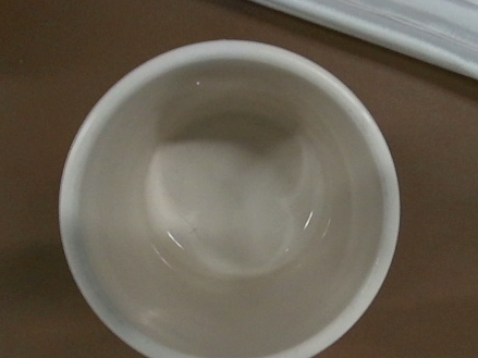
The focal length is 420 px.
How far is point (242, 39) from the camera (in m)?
0.222
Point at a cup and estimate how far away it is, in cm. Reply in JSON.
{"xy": [231, 190], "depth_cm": 20.2}
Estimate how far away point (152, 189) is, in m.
0.192
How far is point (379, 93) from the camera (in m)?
0.221
